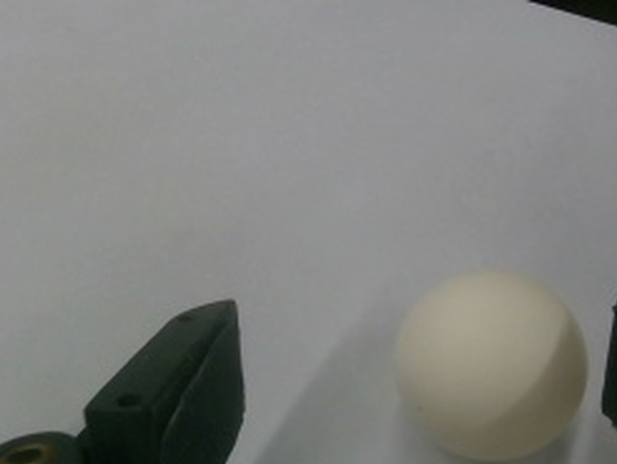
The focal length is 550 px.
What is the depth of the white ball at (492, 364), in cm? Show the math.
Actual span ≈ 3.8 cm
Opposite edges: (425, 297), (561, 433)
Apparent span = √((561 − 425)² + (433 − 297)²) = 192 px
Distance = focal length × actual span / apparent span = 550 × 3.8 / 192 = 10.9 cm
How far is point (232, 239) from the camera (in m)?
0.161
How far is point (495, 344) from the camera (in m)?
0.101
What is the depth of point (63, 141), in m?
0.184
